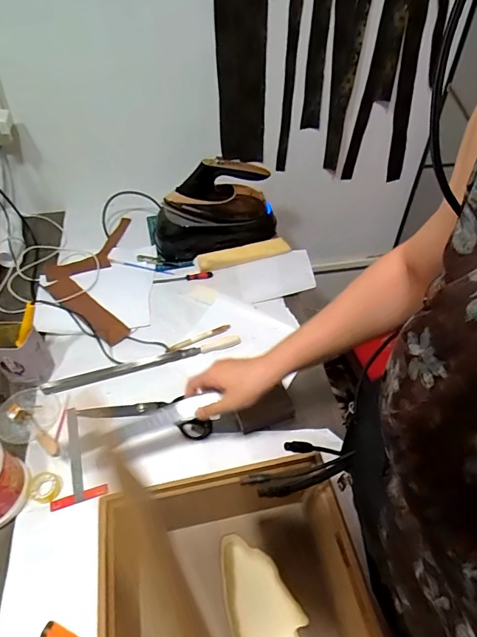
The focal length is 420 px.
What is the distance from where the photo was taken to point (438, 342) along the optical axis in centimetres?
23.3

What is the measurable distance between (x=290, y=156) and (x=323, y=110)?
13.4 cm

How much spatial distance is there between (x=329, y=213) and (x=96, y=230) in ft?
2.268

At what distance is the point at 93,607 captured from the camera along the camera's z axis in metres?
0.539

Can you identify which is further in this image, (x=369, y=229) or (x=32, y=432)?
(x=369, y=229)

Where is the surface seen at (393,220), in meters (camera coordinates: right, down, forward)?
(0.491, -0.310, 1.321)

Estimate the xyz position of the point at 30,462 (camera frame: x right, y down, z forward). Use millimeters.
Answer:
(-326, 225, 652)

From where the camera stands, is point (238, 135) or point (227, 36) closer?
point (227, 36)

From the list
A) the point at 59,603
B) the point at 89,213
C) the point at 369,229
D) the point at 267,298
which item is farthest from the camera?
the point at 369,229

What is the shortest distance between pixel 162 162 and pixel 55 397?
763 mm

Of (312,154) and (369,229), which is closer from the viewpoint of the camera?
(312,154)

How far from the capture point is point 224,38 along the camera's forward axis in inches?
36.28

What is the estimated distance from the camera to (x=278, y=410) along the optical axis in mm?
702

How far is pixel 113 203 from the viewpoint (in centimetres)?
102.0

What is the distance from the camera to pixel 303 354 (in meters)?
0.519

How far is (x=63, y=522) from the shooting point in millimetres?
603

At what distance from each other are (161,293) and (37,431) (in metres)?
0.353

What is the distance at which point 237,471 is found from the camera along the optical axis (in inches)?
18.46

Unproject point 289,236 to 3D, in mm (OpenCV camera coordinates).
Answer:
(152, -245, 1251)

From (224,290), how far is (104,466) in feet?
1.386

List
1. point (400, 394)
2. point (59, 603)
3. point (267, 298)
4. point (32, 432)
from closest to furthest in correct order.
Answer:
1. point (400, 394)
2. point (59, 603)
3. point (32, 432)
4. point (267, 298)

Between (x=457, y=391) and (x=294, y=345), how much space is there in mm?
307

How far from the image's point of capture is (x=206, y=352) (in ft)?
2.598
